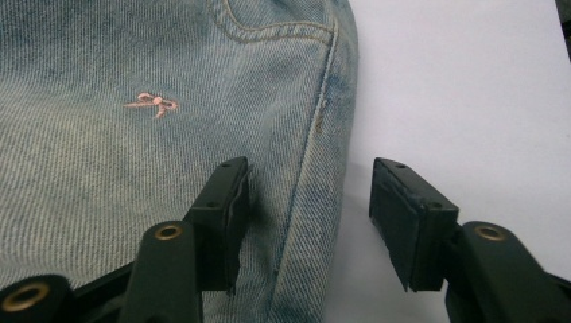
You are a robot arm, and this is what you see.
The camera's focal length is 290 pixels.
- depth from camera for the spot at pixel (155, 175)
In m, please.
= 0.103
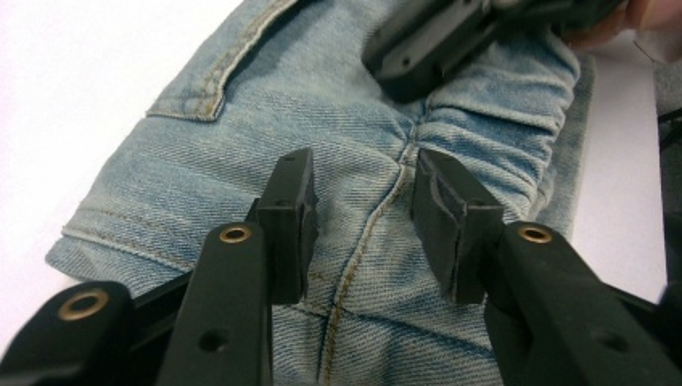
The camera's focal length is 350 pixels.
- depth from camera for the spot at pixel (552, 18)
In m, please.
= 0.115
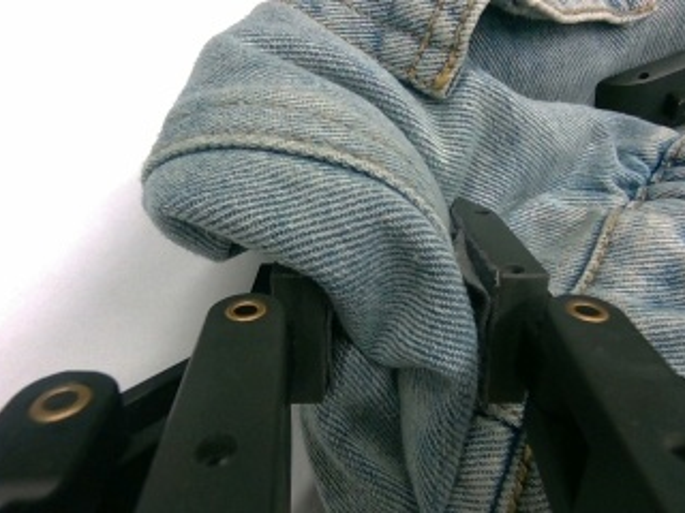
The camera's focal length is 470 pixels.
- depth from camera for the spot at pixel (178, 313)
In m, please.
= 0.122
